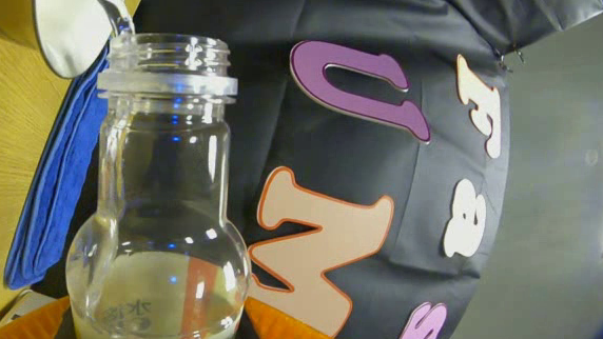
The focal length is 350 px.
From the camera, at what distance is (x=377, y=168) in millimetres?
741

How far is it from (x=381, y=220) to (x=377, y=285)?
6.61 inches

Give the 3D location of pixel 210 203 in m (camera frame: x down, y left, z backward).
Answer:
(0.012, 0.027, -0.097)

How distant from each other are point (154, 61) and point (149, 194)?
4.2 cm

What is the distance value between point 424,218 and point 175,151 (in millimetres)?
826

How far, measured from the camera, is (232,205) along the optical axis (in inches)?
22.68

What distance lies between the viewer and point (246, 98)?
62.2 cm

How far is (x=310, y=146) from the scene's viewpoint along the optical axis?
26.10 inches

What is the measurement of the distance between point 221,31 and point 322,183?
0.400m

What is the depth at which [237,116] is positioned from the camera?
0.609 m

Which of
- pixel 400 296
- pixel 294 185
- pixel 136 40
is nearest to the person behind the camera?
pixel 136 40

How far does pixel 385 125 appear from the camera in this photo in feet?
2.460

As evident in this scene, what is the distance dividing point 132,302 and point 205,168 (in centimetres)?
5.0

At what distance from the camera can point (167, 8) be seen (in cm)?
57.8

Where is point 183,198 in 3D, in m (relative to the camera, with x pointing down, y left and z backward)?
(0.010, 0.033, -0.091)

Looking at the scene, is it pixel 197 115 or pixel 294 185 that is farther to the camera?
pixel 294 185

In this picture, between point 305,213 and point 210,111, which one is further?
point 305,213

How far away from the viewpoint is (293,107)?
2.170 feet

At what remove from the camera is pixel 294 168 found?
639 mm

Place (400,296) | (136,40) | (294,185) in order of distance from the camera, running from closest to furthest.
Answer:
(136,40) → (294,185) → (400,296)

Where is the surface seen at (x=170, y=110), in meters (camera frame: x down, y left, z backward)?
(-0.018, 0.034, -0.082)

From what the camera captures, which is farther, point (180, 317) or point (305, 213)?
point (305, 213)

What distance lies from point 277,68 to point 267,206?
1.027 ft
